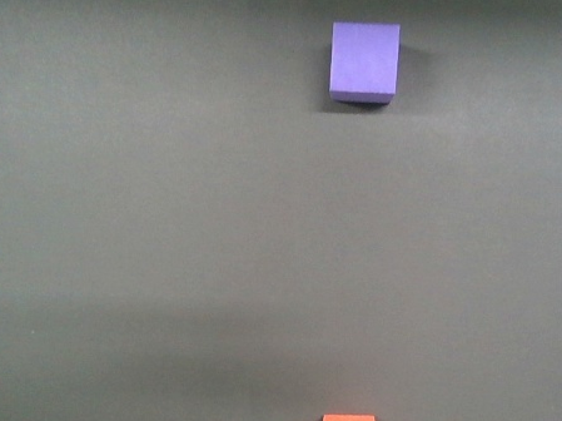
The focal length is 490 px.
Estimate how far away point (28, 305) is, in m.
0.57
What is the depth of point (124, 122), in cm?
52.0
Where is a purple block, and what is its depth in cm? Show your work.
Pixel: (363, 46)
Endpoints: (332, 60), (397, 64)
Size in pixels = √((397 - 332)² + (64 - 60)²) = 65 px
Physical size ≈ 5.9 cm
Distance = focal length · physical size / size in pixels = 490 · 5.9 / 65 = 44.5 cm
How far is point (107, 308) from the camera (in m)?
0.56
